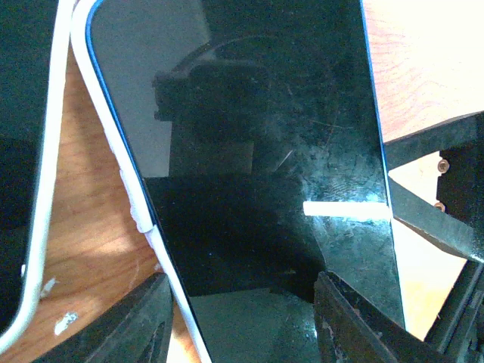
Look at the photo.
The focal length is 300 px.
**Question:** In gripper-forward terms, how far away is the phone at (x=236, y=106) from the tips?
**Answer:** 1.3 cm

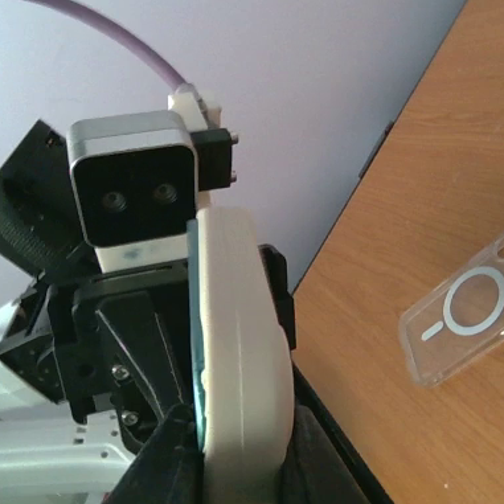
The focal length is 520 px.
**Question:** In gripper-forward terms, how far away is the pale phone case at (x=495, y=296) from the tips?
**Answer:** 24.9 cm

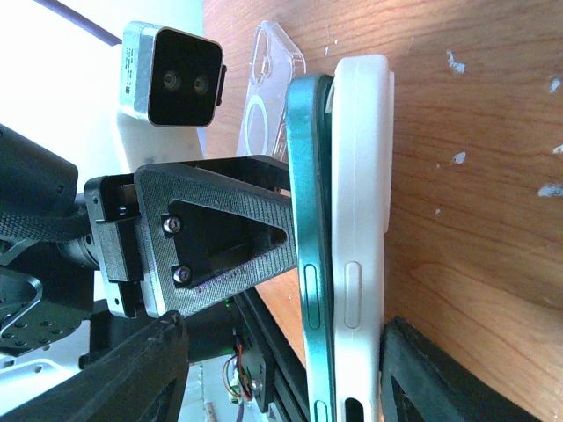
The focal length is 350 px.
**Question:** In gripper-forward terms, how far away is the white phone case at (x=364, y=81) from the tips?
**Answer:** 1.1 cm

